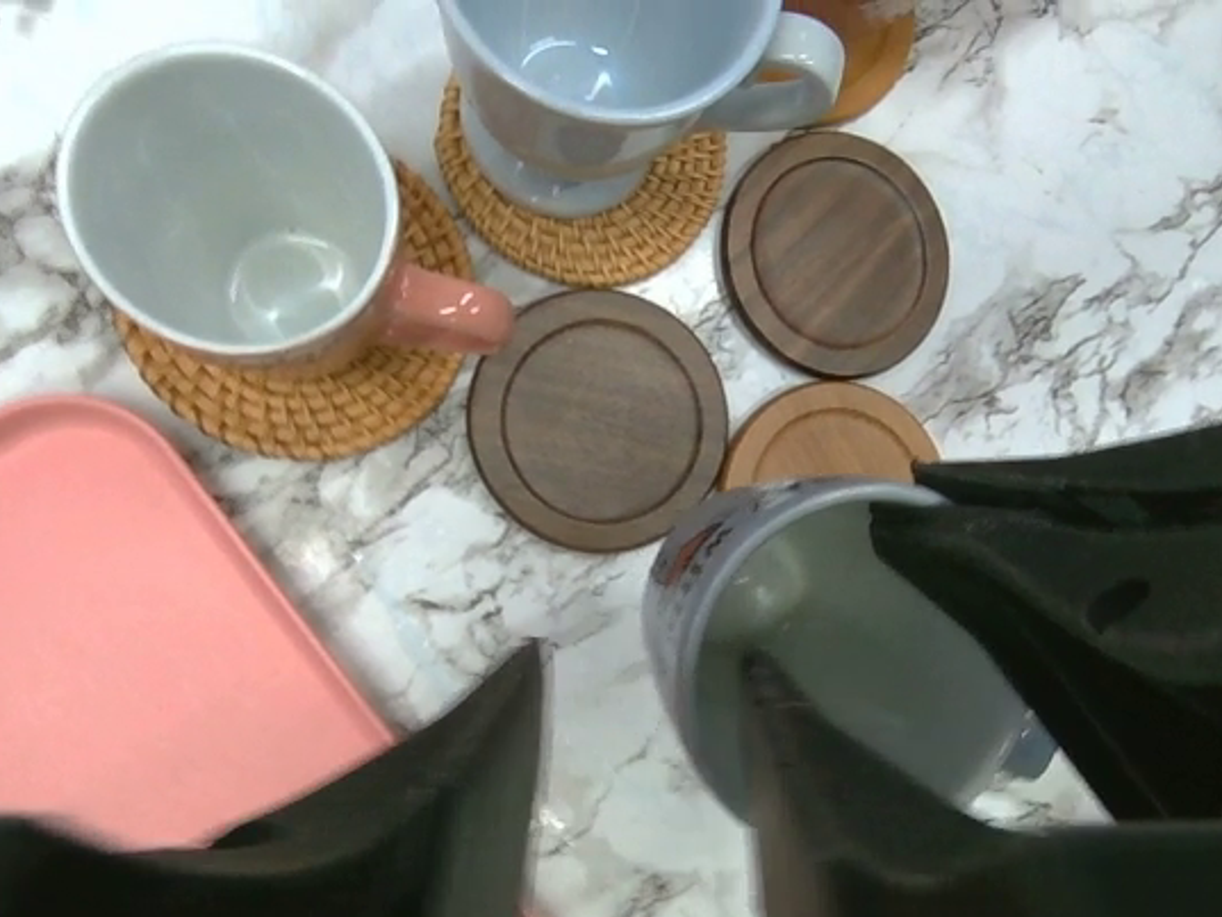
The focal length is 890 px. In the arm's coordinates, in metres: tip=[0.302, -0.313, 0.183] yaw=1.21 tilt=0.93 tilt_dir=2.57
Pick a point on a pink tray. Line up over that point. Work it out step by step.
Pink tray: at (142, 695)
Spot straight below the gripper: (537, 624)
Error right in the picture ≈ -0.121 m
Error up in the picture ≈ -0.019 m
Picture right, in the arm's axes = (cos(yaw), sin(yaw)) = (cos(1.21), sin(1.21)) = (0.353, 0.936)
Picture up, in the arm's axes = (-sin(yaw), cos(yaw)) = (-0.936, 0.353)
Move = error right × picture right + error up × picture up = -0.121 × (0.353, 0.936) + (-0.019) × (-0.936, 0.353) = (-0.025, -0.120) m
Target = tip + move = (0.302, -0.313) + (-0.025, -0.120) = (0.277, -0.433) m
Length of the move = √((-0.025)² + (-0.120)²) = 0.123 m
Lined up before the move (within 0.02 m)? 0.123 ≥ 0.02, so no
